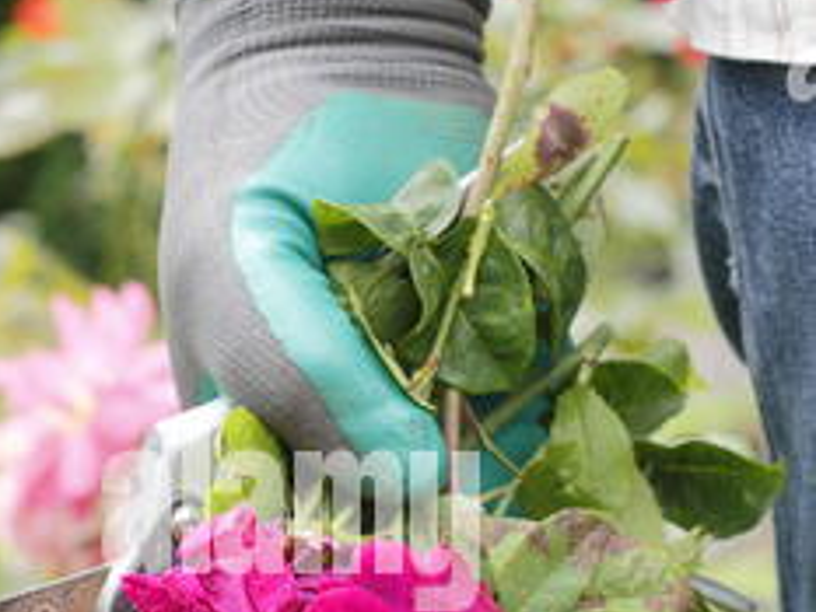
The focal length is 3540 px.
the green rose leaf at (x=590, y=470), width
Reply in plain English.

The real width of the green rose leaf at (x=590, y=470) is roughly 3.4 cm.

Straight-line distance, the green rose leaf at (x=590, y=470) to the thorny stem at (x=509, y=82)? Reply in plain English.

The estimated distance from the thorny stem at (x=509, y=82) to the green rose leaf at (x=590, y=470) is 11.1 cm.

